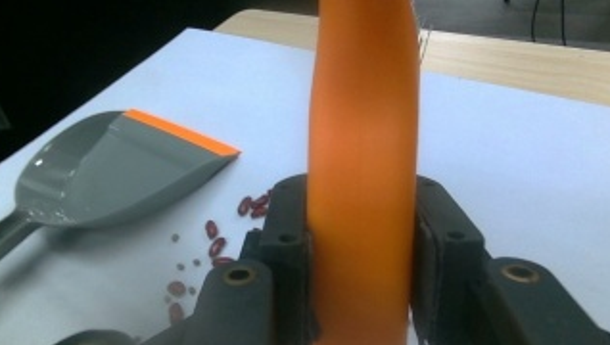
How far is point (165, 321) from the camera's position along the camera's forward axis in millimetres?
269

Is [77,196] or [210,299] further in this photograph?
[77,196]

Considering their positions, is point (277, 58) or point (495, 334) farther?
point (277, 58)

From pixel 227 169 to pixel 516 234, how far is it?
0.229 m

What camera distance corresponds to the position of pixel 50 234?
36.0 cm

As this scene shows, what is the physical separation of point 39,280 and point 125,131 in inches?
6.66

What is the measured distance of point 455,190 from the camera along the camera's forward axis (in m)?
0.281

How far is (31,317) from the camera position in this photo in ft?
0.990

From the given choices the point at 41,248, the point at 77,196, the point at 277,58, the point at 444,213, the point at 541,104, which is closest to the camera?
the point at 444,213

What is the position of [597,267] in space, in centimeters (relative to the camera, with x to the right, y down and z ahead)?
(16.0, 5.2, 22.1)

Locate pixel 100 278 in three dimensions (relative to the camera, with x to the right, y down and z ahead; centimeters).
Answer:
(-15.1, 7.9, 31.0)

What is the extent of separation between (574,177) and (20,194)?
1.378 feet

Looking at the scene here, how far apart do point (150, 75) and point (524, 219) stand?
448 millimetres

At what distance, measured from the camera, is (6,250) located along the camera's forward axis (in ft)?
1.043

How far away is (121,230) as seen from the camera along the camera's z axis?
1.115 ft

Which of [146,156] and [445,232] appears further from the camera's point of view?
[146,156]

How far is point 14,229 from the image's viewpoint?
1.053 feet

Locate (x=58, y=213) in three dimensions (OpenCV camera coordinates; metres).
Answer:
(-0.210, 0.035, 0.358)

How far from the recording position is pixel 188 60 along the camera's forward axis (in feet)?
1.723

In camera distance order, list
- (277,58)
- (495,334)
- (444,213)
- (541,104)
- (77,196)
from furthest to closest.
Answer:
1. (277,58)
2. (77,196)
3. (541,104)
4. (444,213)
5. (495,334)

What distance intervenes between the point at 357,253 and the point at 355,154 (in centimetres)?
2.0

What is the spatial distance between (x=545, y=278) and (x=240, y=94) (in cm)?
39.9

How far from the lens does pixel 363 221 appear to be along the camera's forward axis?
0.265 feet
